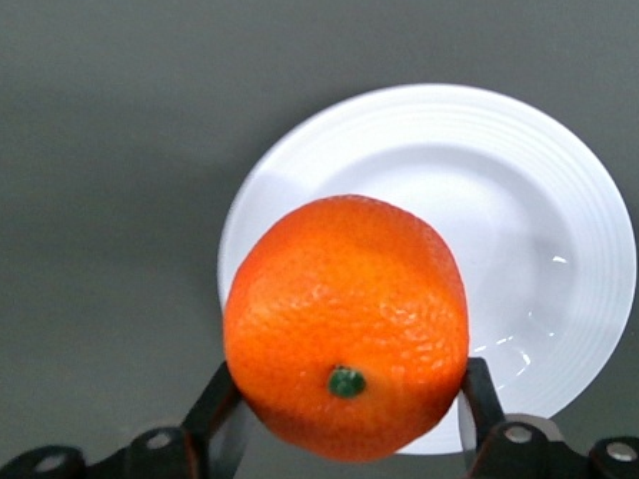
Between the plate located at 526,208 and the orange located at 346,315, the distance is 19 cm.
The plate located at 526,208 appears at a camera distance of 30 cm.
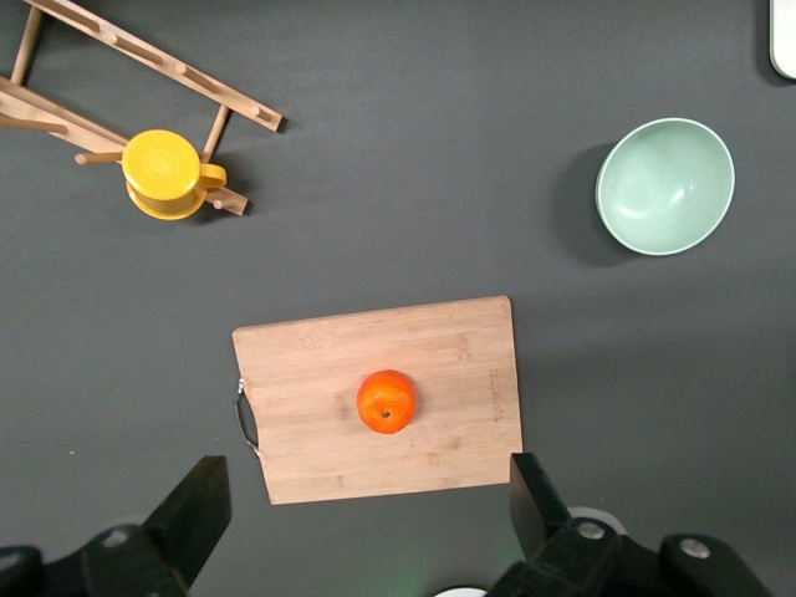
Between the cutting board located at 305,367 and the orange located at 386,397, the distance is 12 cm.
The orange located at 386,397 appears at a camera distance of 53 cm.
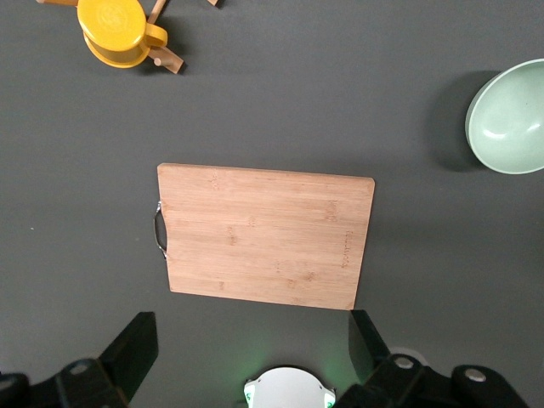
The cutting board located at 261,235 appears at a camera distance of 53 cm.
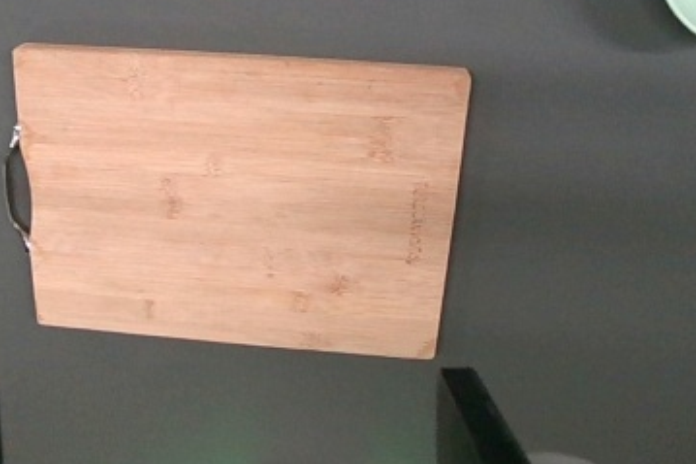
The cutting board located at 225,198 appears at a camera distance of 57 cm.
